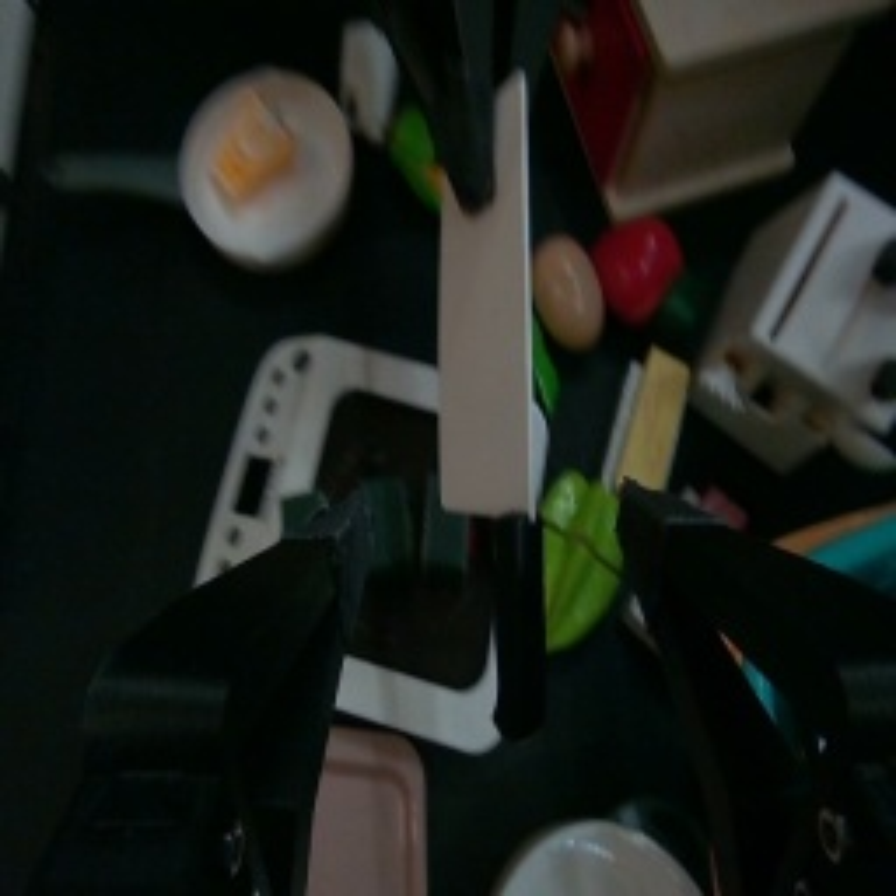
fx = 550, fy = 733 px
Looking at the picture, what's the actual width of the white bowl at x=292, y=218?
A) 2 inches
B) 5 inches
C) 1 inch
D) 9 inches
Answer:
B
